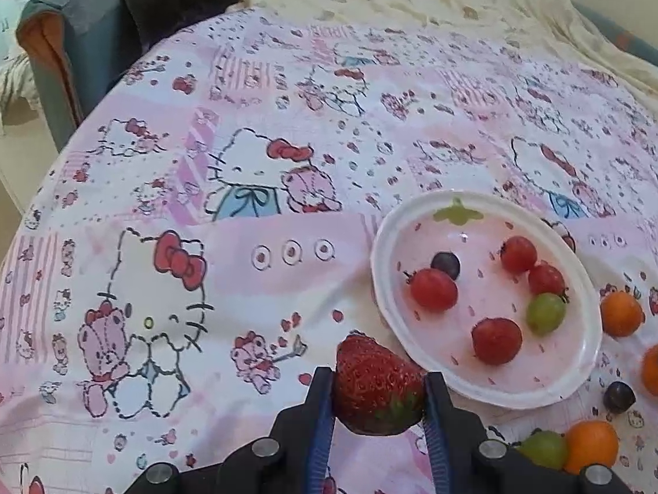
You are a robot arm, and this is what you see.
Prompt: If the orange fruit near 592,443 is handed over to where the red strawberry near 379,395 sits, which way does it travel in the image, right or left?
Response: left

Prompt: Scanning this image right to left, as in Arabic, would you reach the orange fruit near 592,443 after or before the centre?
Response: before

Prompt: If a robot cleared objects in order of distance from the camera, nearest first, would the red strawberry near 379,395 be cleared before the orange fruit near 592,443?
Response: yes

